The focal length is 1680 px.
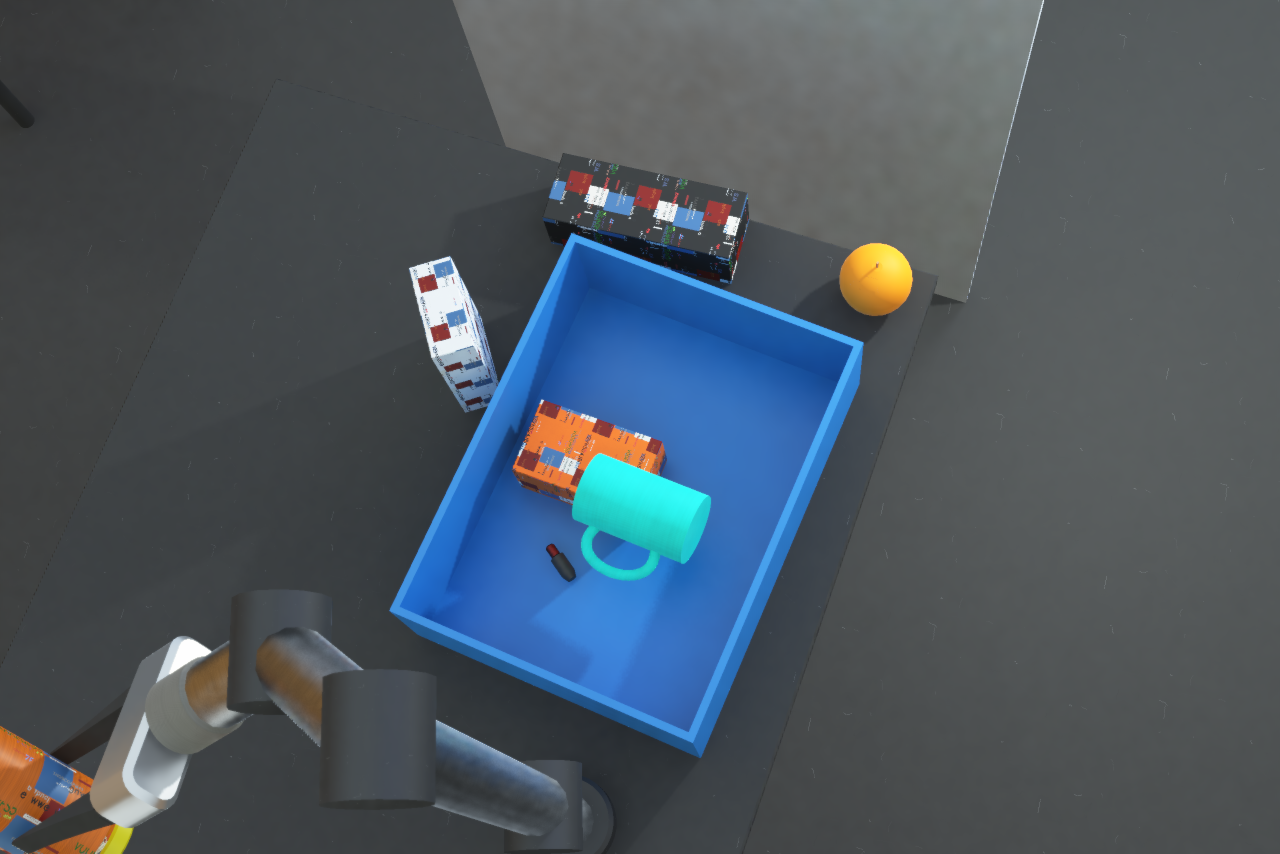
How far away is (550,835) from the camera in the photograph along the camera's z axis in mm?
1357

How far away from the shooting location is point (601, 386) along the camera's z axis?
5.545 feet

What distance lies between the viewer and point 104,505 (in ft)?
5.59

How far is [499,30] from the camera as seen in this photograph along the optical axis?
232.1 centimetres

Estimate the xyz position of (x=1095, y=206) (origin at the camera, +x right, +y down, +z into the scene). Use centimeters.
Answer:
(72.1, -34.9, 265.6)

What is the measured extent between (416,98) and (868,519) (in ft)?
3.42

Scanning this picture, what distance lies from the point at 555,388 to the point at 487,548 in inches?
6.95

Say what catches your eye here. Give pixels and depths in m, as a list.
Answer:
- plug (561, 563): 1.624 m
- box (649, 216): 1.672 m

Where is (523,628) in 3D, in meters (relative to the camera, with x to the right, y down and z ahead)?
(-0.113, 0.195, 1.623)

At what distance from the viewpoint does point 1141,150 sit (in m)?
2.68

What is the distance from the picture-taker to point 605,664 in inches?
63.20

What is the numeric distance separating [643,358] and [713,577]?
0.24 m

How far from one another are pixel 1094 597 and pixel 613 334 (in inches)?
42.98

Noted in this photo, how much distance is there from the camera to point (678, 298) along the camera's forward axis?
1638 mm

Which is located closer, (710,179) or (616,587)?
(616,587)

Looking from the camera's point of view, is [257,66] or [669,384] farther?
[257,66]

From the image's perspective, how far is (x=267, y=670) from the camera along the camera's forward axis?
104.2 centimetres

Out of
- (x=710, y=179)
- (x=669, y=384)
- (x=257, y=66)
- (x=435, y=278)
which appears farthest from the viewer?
(x=257, y=66)
